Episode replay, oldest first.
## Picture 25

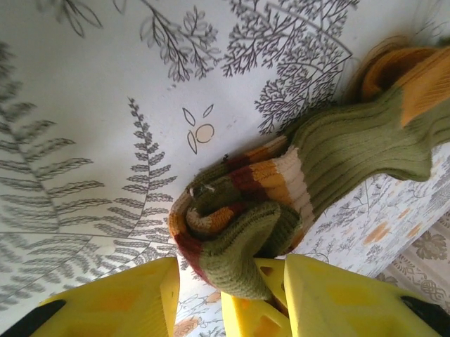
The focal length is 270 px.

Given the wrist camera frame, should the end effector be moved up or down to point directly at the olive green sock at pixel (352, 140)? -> up
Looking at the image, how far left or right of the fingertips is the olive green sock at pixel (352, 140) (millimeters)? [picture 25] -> 54 mm to the right
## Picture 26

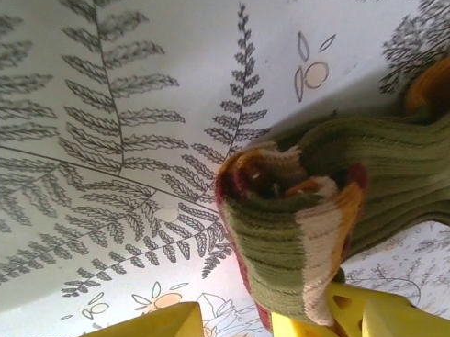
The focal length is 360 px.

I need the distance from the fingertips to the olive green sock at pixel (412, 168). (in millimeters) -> 61 mm
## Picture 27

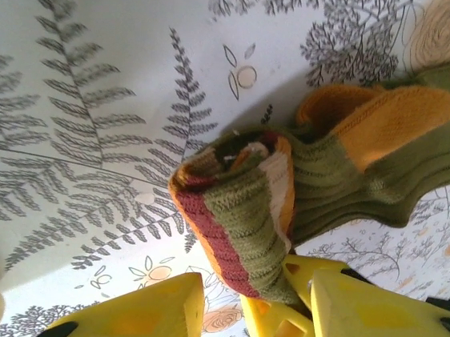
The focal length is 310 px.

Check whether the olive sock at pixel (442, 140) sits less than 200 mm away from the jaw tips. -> yes
